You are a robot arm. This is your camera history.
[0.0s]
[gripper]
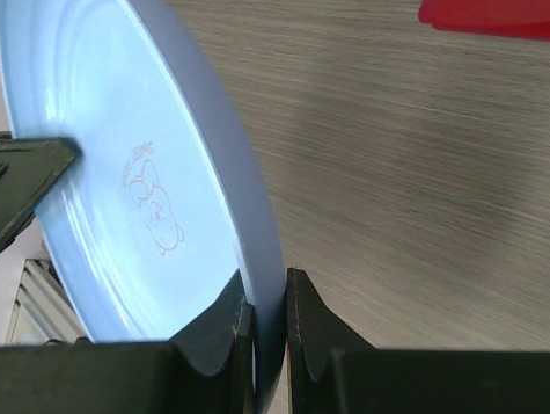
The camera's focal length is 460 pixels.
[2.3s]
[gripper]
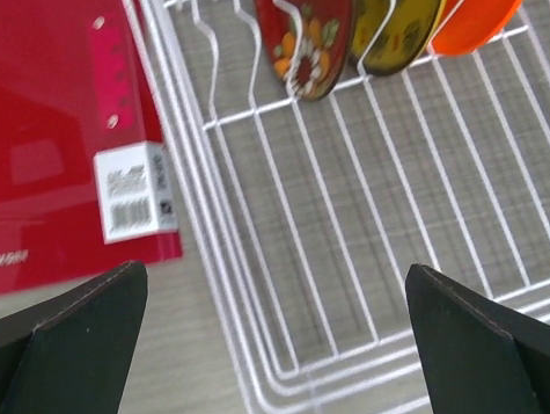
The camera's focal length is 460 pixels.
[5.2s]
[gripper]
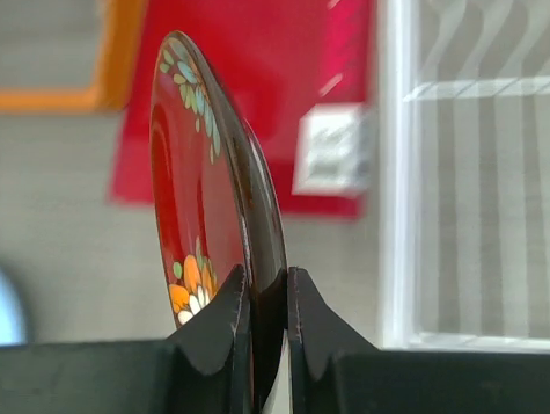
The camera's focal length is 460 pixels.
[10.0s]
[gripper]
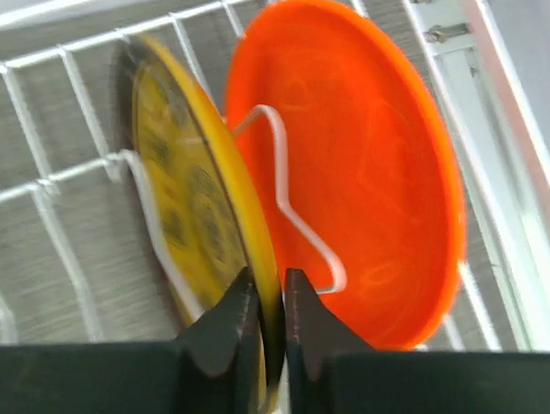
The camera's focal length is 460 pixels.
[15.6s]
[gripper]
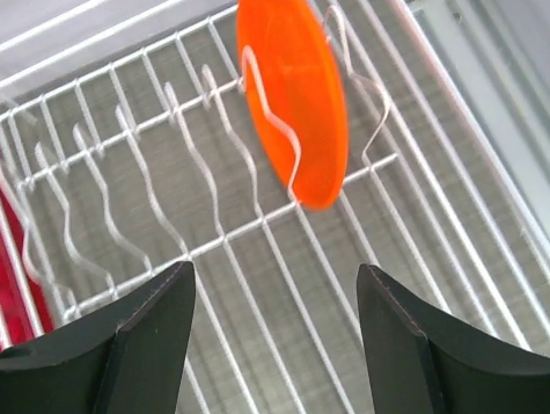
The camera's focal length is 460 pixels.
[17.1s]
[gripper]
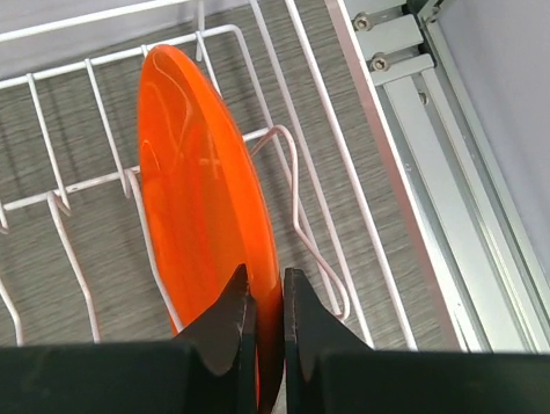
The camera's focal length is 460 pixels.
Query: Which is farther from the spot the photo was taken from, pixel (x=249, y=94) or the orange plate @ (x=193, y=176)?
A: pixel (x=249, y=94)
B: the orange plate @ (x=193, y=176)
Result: A
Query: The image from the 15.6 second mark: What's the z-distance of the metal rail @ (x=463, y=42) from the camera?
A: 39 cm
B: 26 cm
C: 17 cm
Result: A
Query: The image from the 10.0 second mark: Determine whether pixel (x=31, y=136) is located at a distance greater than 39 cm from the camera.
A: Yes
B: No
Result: B
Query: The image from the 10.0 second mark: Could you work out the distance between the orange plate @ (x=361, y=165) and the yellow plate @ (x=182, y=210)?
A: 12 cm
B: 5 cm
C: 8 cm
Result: C
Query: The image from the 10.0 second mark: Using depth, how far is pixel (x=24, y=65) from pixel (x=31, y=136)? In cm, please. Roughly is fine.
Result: 4 cm.
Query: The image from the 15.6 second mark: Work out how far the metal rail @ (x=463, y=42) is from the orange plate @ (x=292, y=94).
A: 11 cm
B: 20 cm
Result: B
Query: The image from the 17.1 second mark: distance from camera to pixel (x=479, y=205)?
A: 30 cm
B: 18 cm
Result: A
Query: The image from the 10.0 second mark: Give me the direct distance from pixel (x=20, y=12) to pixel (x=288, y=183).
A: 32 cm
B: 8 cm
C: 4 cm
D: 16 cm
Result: D
